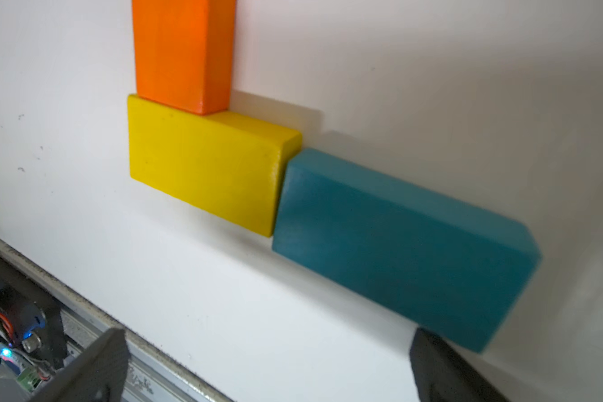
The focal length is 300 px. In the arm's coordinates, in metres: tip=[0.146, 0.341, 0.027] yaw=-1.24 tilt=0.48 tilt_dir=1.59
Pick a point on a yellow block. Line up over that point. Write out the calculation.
Yellow block: at (208, 159)
Going straight down, the gripper lands at: (290, 304)
Error right in the image ≈ -0.025 m
Error up in the image ≈ 0.054 m
Image right, in the arm's axes = (cos(yaw), sin(yaw)) = (cos(-1.24), sin(-1.24)) = (0.325, -0.946)
Image up, in the arm's axes = (-sin(yaw), cos(yaw)) = (0.946, 0.325)
Move = error right × image right + error up × image up = -0.025 × (0.325, -0.946) + 0.054 × (0.946, 0.325) = (0.043, 0.041) m
Goal = tip + move = (0.146, 0.341) + (0.043, 0.041) = (0.189, 0.382) m
Distance to move = √(0.043² + 0.041²) = 0.059 m
Lined up to begin with (within 0.02 m)? 0.059 ≥ 0.02, so no
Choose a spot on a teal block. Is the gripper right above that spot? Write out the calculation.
Teal block: at (402, 249)
Going straight down, the gripper lands at: (290, 304)
Error right in the image ≈ 0.035 m
Error up in the image ≈ 0.039 m
Image right, in the arm's axes = (cos(yaw), sin(yaw)) = (cos(-1.24), sin(-1.24)) = (0.325, -0.946)
Image up, in the arm's axes = (-sin(yaw), cos(yaw)) = (0.946, 0.325)
Move = error right × image right + error up × image up = 0.035 × (0.325, -0.946) + 0.039 × (0.946, 0.325) = (0.048, -0.020) m
Goal = tip + move = (0.146, 0.341) + (0.048, -0.020) = (0.194, 0.321) m
Distance to move = √(0.048² + (-0.020)²) = 0.052 m
Lined up (within 0.02 m)? 0.052 ≥ 0.02, so no
